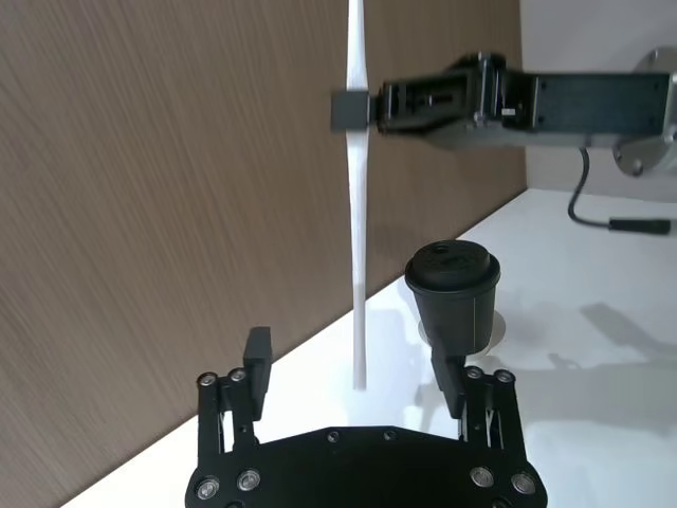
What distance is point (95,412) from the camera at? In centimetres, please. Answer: 37.6 cm from the camera.
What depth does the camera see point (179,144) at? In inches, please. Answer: It's about 14.6 in away.
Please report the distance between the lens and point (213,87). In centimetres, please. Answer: About 37.9 cm.
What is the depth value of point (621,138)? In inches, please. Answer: Depth: 7.0 in.
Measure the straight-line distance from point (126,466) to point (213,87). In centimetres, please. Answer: Approximately 36.8 cm.
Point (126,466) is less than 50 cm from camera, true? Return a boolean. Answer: true
